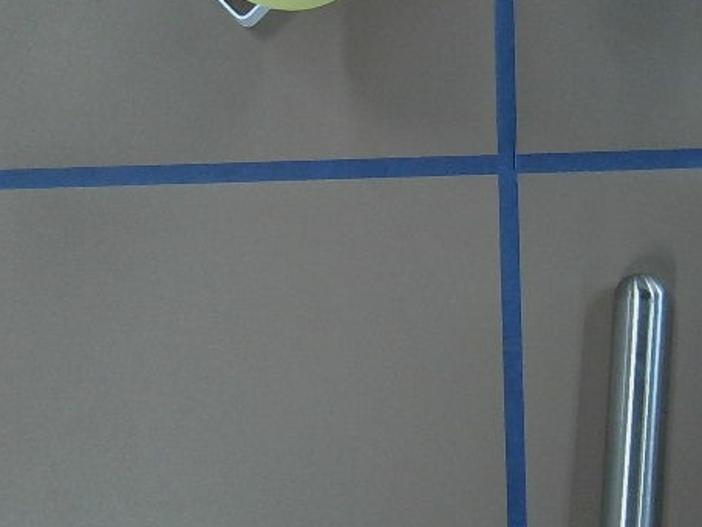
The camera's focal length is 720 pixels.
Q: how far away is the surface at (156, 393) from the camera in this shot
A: 371 mm
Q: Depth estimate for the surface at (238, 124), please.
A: 364 mm
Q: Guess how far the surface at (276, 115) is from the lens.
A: 363 mm
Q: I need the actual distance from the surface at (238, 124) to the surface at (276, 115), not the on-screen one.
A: 19 mm
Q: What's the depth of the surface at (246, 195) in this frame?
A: 365 mm
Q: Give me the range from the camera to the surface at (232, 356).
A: 369 mm
